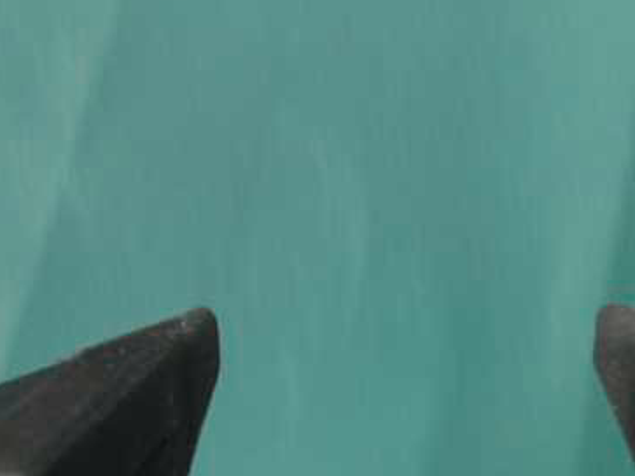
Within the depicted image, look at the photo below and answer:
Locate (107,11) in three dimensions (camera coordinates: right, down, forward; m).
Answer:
(-0.047, -0.051, 0.260)

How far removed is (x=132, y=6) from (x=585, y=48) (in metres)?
0.107

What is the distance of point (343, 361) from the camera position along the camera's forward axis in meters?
0.246

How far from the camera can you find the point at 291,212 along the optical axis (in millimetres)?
254

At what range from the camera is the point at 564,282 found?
10.16 inches

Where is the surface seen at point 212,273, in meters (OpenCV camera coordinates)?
(-0.023, 0.008, 0.247)

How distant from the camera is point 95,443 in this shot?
0.323 feet

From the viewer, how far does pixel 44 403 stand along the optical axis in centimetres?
10.3

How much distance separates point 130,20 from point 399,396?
104mm

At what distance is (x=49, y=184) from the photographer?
24.7 cm

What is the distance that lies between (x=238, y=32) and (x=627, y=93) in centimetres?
9.4

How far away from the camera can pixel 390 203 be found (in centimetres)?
25.7

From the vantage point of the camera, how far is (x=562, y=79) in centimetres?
27.2

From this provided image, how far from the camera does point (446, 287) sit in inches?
10.00

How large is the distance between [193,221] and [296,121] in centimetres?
3.3

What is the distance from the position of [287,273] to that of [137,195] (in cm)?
3.7

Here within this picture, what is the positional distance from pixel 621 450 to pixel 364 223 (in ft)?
0.251

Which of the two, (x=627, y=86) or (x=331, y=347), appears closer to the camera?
(x=331, y=347)

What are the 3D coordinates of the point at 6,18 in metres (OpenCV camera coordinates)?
(-0.069, -0.048, 0.256)
